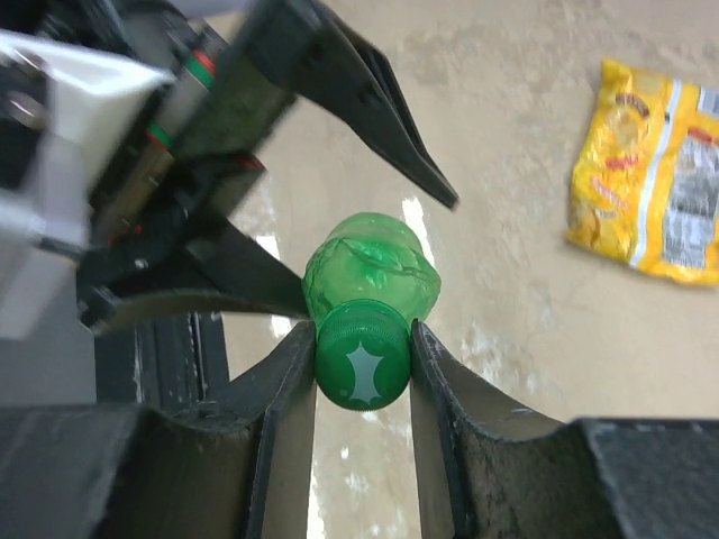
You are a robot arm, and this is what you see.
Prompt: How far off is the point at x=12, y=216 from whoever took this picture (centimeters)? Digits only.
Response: 8.5

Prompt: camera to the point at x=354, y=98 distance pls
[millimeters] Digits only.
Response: 151

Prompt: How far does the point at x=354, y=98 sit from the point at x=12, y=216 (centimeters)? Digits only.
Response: 10.5

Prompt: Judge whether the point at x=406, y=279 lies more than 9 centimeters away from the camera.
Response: yes

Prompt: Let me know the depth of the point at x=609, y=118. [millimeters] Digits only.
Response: 487

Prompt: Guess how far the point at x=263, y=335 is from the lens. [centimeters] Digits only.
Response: 48.5

